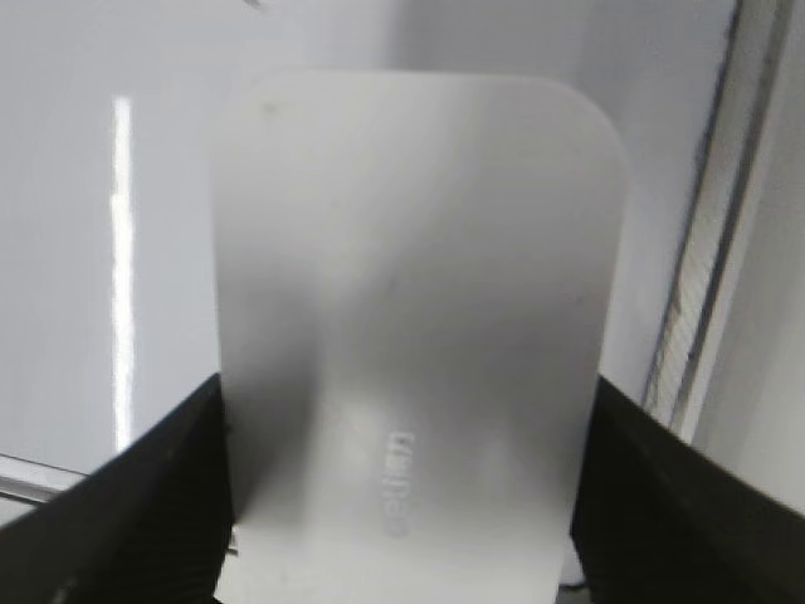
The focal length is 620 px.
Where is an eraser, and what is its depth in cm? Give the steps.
Pixel: (416, 315)
Opposite edges: (220, 337), (601, 337)
Span in pixels = 601 − 220 = 381 px
Actual span ≈ 6.0 cm
Distance from the camera = focal length × actual span / span in pixels = 620 × 6.0 / 381 = 9.8 cm
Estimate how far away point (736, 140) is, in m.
0.182
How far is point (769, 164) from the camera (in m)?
0.186
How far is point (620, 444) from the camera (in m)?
0.091
